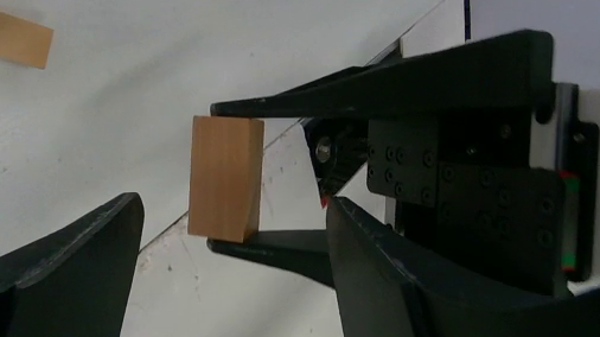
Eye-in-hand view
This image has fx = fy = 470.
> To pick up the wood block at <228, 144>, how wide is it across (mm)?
28 mm
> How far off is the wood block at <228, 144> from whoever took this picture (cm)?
Approximately 18.4 cm.
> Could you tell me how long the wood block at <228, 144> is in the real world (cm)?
4.9 cm, roughly.
